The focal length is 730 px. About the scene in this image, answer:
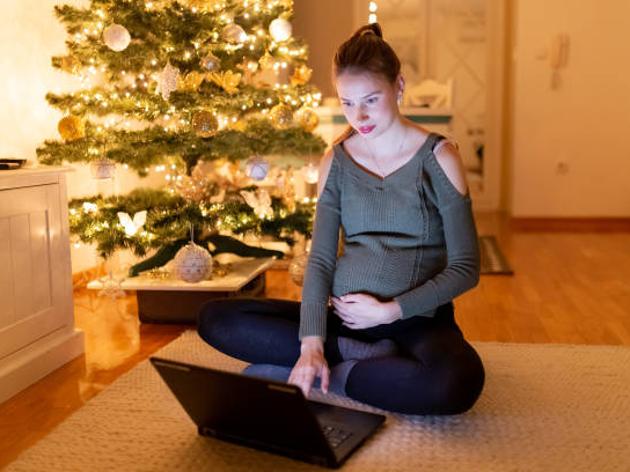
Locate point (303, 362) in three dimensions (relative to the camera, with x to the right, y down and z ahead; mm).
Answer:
(-22, 253, 1453)

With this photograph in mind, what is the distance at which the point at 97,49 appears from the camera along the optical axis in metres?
2.50

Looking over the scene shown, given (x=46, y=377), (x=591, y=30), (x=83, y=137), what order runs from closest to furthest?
(x=46, y=377)
(x=83, y=137)
(x=591, y=30)

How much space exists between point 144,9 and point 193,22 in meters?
0.17

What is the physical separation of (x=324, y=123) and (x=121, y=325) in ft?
6.83

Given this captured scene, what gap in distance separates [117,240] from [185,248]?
0.23m

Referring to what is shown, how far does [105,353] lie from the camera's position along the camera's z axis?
221 centimetres

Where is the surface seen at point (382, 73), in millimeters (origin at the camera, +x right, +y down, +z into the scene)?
(139, -333, 1490)

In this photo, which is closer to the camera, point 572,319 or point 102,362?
point 102,362

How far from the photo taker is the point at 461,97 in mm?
5930

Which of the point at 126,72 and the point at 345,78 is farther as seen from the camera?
the point at 126,72

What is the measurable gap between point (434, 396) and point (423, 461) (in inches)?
5.1

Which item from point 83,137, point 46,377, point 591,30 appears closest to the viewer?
point 46,377

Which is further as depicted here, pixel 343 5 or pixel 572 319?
pixel 343 5

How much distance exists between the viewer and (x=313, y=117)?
280cm

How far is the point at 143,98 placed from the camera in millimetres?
2500

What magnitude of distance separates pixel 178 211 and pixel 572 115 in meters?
3.32

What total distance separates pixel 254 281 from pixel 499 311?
0.93 meters

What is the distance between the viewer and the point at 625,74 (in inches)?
189

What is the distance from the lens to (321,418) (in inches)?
58.3

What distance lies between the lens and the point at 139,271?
8.63ft

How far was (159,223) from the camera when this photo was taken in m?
2.57

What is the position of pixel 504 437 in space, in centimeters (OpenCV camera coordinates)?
(39, 42, 151)
